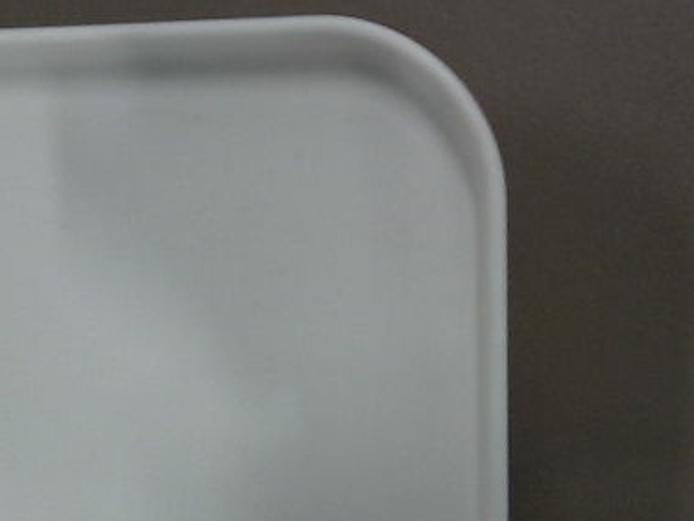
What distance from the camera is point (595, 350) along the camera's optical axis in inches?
7.53

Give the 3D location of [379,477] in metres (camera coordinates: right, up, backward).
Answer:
(0.008, -0.049, -0.198)

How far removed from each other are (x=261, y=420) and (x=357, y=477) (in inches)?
1.01

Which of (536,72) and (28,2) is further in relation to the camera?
(28,2)

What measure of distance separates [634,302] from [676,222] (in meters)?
0.020

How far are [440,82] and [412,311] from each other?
2.03 inches

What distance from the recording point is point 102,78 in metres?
0.203

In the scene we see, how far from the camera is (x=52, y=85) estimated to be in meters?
0.206

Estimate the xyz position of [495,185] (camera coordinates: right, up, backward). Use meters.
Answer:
(0.032, 0.016, -0.184)

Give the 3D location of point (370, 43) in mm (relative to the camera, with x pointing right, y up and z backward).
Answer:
(5, 47, -182)

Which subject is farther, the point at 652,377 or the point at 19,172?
the point at 19,172

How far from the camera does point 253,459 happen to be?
0.668 feet

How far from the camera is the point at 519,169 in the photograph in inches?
7.36

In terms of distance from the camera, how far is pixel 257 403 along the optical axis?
20.2 cm

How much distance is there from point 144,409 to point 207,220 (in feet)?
0.154

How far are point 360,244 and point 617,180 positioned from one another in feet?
0.192

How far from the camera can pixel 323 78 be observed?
0.192m

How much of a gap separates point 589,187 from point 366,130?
5.1 centimetres

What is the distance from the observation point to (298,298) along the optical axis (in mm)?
198

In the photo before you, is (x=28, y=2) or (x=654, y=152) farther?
(x=28, y=2)

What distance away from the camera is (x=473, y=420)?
0.634 ft
